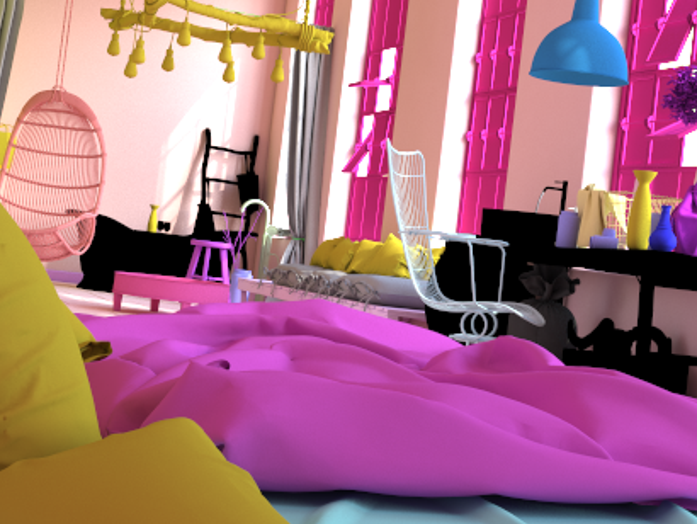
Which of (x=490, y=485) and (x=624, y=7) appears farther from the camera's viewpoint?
(x=624, y=7)

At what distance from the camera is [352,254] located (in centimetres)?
1173

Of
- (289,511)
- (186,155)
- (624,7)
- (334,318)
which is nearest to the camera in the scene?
(289,511)

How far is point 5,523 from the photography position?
1906 millimetres

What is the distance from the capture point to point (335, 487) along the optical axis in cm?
244

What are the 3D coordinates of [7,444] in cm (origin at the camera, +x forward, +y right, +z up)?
(212, -48, -25)

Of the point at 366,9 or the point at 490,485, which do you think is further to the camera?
the point at 366,9

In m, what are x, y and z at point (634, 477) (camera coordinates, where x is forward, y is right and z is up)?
(2.66, 0.50, -0.38)

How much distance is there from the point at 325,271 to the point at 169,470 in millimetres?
9386

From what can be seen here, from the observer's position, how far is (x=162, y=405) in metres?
2.42

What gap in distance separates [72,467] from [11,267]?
1.23 feet

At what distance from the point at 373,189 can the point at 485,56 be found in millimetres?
2379

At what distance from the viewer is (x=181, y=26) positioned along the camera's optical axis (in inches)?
460

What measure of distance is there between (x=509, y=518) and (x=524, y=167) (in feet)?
24.8

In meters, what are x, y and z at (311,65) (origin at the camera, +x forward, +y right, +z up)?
(14.02, -0.34, 1.84)

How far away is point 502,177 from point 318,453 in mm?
8457

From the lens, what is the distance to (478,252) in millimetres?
8787

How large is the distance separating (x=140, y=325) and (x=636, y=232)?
4.31 meters

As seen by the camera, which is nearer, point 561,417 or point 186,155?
point 561,417

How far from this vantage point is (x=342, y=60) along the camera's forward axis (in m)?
13.8

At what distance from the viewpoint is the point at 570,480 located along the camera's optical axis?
2.59 meters

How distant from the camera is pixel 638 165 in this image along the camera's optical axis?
8912mm

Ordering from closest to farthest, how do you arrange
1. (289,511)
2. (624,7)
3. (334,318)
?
(289,511), (334,318), (624,7)
